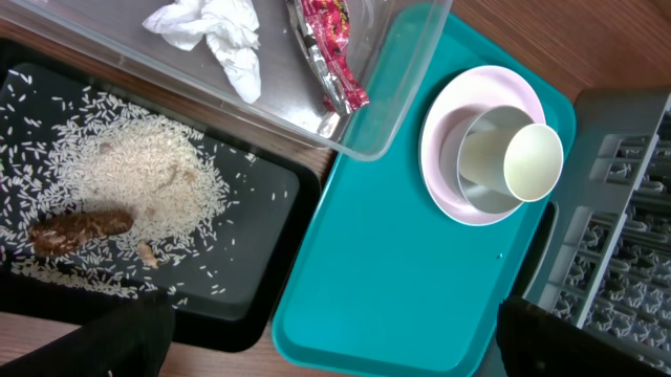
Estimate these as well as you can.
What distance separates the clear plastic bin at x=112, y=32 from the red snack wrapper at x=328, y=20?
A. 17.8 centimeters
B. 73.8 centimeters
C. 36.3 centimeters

A

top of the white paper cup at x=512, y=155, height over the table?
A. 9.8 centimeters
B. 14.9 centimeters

A

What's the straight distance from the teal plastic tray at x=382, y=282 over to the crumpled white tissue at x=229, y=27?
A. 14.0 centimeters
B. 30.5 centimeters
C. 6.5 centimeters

B

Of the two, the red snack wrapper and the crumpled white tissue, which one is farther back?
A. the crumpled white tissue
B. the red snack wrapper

B

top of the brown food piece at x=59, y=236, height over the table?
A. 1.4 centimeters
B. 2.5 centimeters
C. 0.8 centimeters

B

